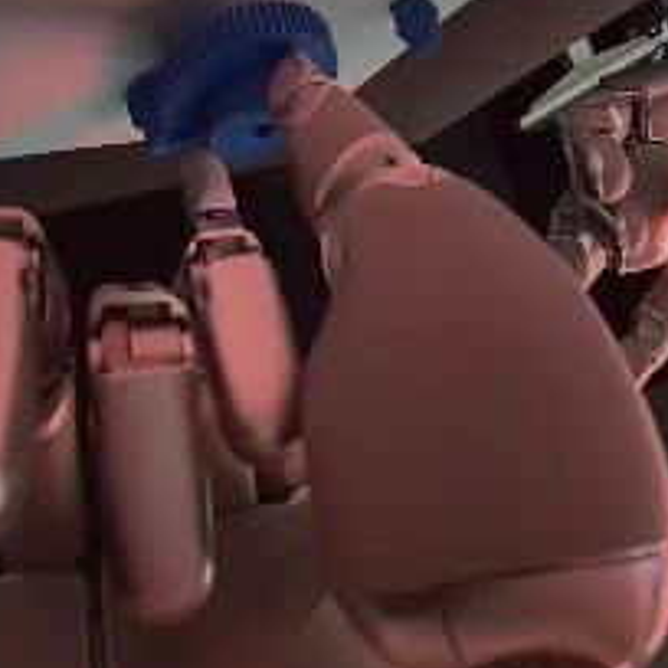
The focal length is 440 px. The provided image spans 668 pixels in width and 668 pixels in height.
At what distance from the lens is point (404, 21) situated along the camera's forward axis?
178mm

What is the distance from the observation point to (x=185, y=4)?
11.4cm

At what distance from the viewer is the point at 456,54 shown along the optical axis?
11.98 inches

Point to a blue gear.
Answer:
(234, 76)

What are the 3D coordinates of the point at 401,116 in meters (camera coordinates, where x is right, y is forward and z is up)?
(0.068, 0.410, 0.171)

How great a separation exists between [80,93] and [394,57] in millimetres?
200

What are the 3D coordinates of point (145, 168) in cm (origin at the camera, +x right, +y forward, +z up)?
(-11.4, 24.2, 7.7)

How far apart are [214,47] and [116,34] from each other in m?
0.033

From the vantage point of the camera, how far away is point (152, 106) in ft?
0.444

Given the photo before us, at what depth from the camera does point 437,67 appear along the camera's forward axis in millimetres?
313

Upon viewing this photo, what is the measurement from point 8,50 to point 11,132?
3.9 centimetres

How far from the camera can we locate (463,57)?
32.2cm

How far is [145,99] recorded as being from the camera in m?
0.137

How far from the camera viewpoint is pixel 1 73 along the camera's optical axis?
9.2 centimetres

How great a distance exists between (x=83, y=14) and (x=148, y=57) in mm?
35
